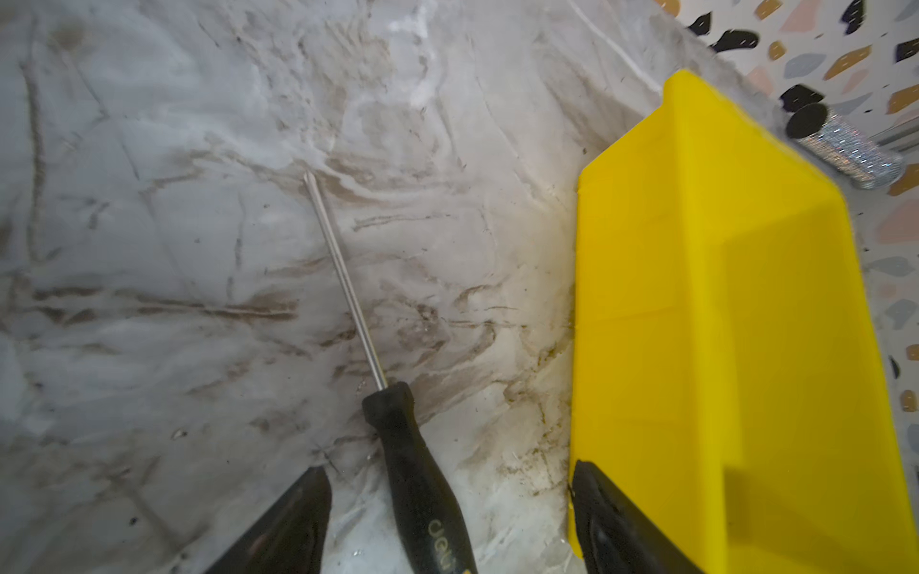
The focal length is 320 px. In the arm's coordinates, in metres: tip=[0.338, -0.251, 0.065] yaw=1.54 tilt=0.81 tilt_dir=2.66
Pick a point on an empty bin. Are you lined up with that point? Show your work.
Empty bin: at (646, 298)
Going straight down, the gripper lands at: (414, 452)
Offset right in the image ≈ 0.097 m
Offset up in the image ≈ 0.058 m
Image right, in the arm's axes = (cos(yaw), sin(yaw)) = (cos(1.54), sin(1.54)) = (0.031, 1.000)
Image up, in the arm's axes = (-sin(yaw), cos(yaw)) = (-1.000, 0.031)
Move = offset right · image right + offset up · image up = 0.097 · (0.031, 1.000) + 0.058 · (-1.000, 0.031) = (-0.055, 0.099) m
New position = tip + move = (0.338, -0.251) + (-0.055, 0.099) = (0.283, -0.152) m
Length of the move = √((-0.055)² + 0.099²) = 0.113 m
Lined up (within 0.02 m)? 0.113 ≥ 0.02, so no
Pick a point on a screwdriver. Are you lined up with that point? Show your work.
Screwdriver: at (395, 415)
Going straight down, the gripper lands at: (414, 452)
Offset right in the image ≈ -0.006 m
Offset up in the image ≈ 0.013 m
Image right, in the arm's axes = (cos(yaw), sin(yaw)) = (cos(1.54), sin(1.54)) = (0.031, 1.000)
Image up, in the arm's axes = (-sin(yaw), cos(yaw)) = (-1.000, 0.031)
Move = offset right · image right + offset up · image up = -0.006 · (0.031, 1.000) + 0.013 · (-1.000, 0.031) = (-0.013, -0.006) m
New position = tip + move = (0.338, -0.251) + (-0.013, -0.006) = (0.325, -0.257) m
Length of the move = √((-0.013)² + (-0.006)²) = 0.014 m
Lined up (within 0.02 m)? 0.014 < 0.02, so yes
